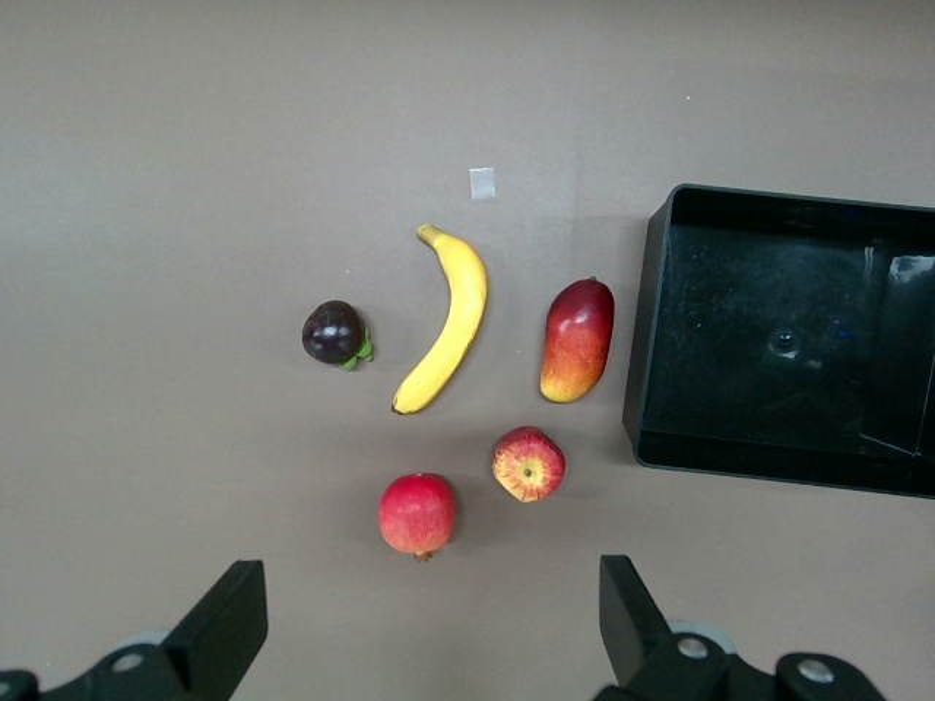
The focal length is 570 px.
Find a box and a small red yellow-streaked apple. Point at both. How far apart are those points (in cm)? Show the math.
Box: pixel (783, 354), depth ≈ 56.7 cm
Small red yellow-streaked apple: pixel (528, 459), depth ≈ 53.2 cm
Gap in the image plane ≈ 27.9 cm
Depth gap = 56.7 - 53.2 = 3.5 cm
Distance = √(gap in the image plane² + depth gap²) = √(27.9² + 3.5²) = 28.1 cm
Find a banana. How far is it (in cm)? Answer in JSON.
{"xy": [462, 266], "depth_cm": 54.4}
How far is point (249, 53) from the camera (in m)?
0.560
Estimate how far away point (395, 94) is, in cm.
55.7
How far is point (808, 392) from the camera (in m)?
0.569
